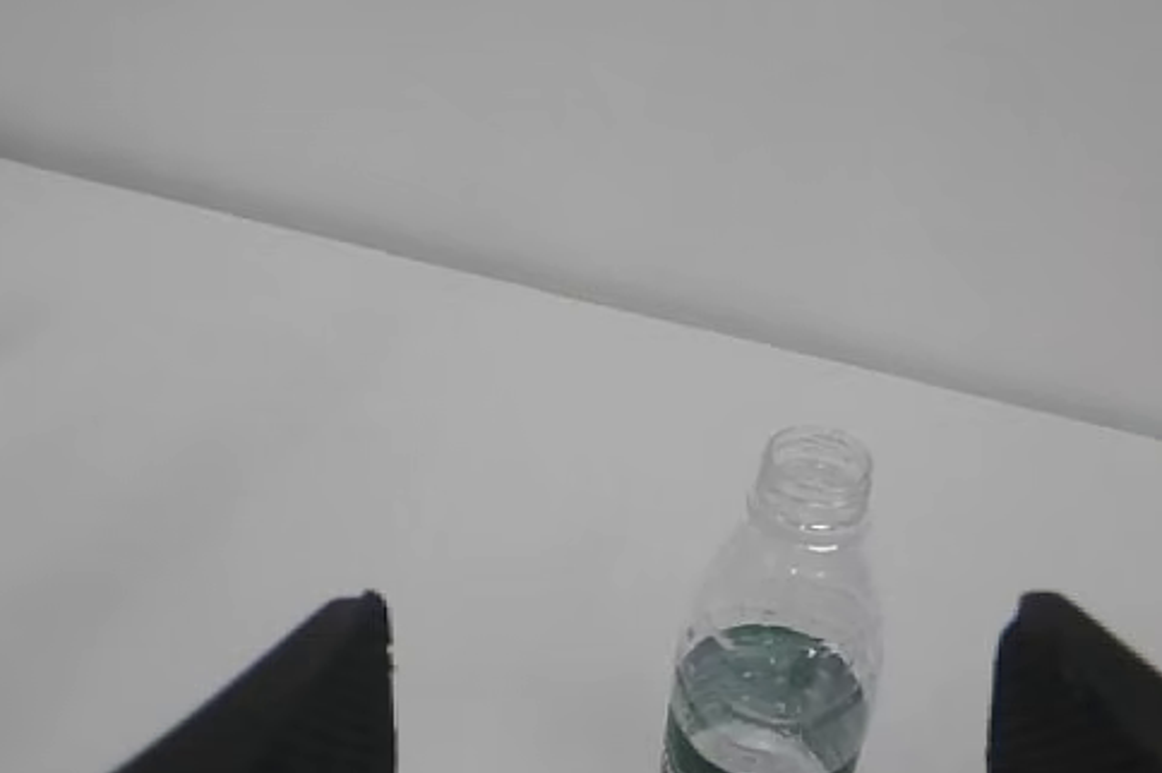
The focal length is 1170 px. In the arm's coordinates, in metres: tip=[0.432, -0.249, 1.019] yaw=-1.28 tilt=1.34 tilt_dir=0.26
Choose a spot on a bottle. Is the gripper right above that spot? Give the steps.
Bottle: at (776, 668)
Spot straight below the gripper: below the image
Offset right in the image ≈ 0.046 m
Offset up in the image ≈ 0.126 m
Image right, in the arm's axes = (cos(yaw), sin(yaw)) = (cos(-1.28), sin(-1.28)) = (0.287, -0.958)
Image up, in the arm's axes = (-sin(yaw), cos(yaw)) = (0.958, 0.287)
Move = offset right · image right + offset up · image up = 0.046 · (0.287, -0.958) + 0.126 · (0.958, 0.287) = (0.134, -0.008) m
New position = tip + move = (0.432, -0.249) + (0.134, -0.008) = (0.566, -0.257) m
Length of the move = √(0.134² + (-0.008)²) = 0.134 m
Lined up (within 0.02 m)? 0.134 ≥ 0.02, so no
